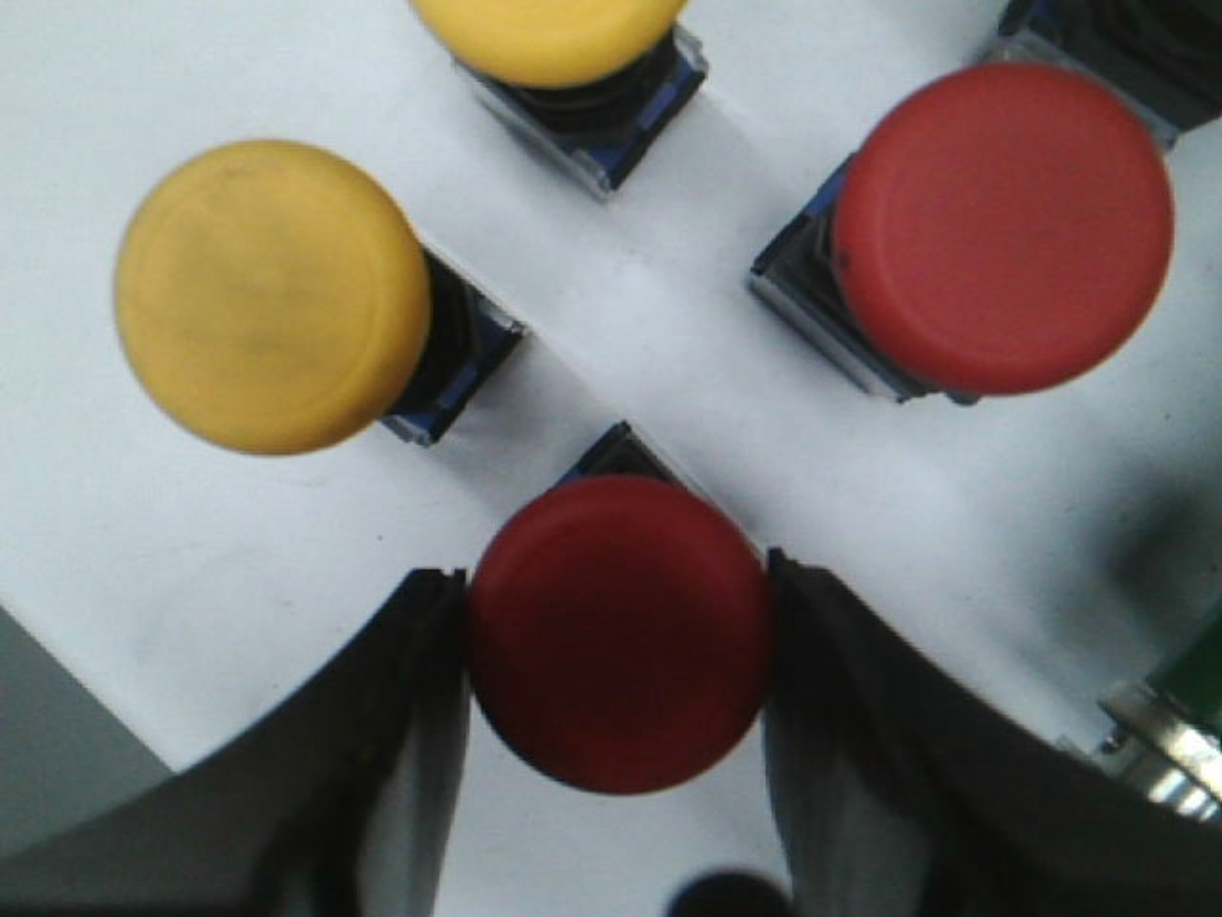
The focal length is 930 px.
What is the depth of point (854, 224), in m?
0.110
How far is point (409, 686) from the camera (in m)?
0.090
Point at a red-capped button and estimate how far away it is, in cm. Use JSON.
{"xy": [621, 621], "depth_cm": 11.2}
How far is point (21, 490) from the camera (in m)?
0.190
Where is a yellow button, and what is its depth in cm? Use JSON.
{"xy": [273, 310], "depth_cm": 11.1}
